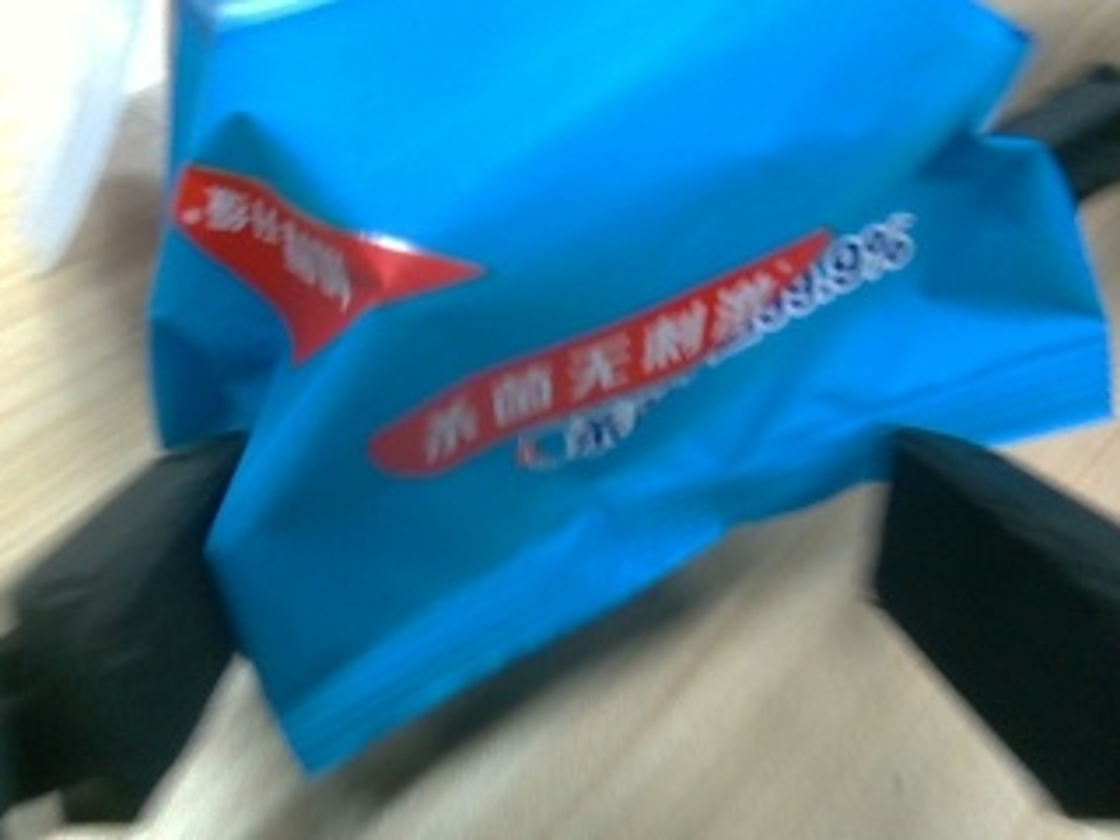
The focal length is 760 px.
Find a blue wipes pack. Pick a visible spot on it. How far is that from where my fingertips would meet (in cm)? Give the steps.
Where the fingertips would meet: pixel (559, 470), depth ≈ 11.4 cm
Blue wipes pack: pixel (603, 250), depth ≈ 6.7 cm
Forward = object depth − fingertip depth = 6.7 − 11.4 = -4.7 cm
Right of the fingertips ≈ 0.0 cm
Down from the fingertips ≈ -2.3 cm
Distance = √(forward² + right² + down²) = √((-4.7)² + 0.0² + (-2.3)²) = 5.2 cm
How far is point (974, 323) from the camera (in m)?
0.089
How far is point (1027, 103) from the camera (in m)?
0.190
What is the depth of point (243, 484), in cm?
7.1
